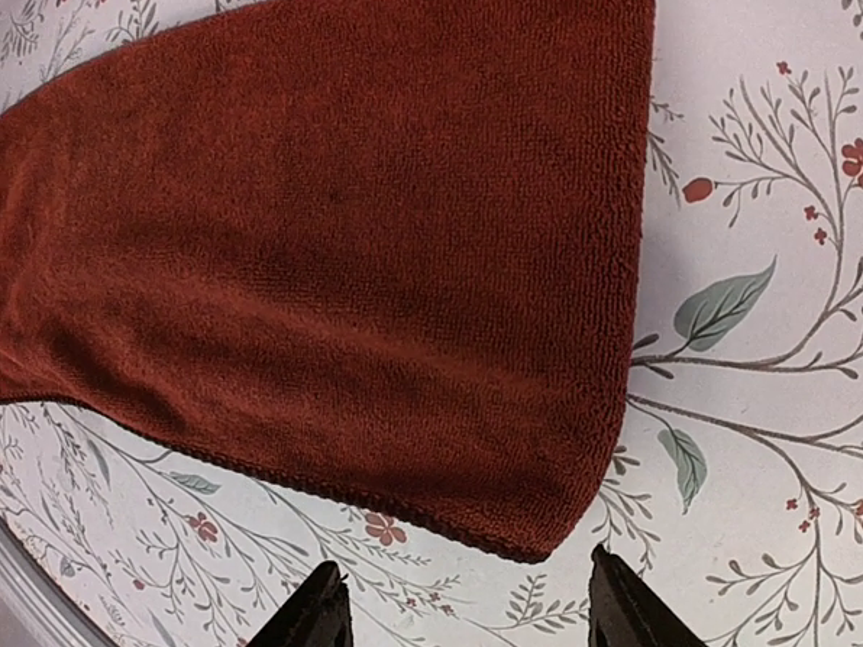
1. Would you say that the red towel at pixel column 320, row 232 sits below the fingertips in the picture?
no
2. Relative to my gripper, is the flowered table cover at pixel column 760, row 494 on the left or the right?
right
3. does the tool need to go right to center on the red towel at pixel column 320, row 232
no
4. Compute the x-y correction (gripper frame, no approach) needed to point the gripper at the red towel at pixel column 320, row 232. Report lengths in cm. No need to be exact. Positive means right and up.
(-4, 6)
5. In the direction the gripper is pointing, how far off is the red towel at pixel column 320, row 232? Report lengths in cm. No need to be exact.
7
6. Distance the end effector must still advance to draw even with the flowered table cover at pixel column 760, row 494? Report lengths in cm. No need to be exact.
3
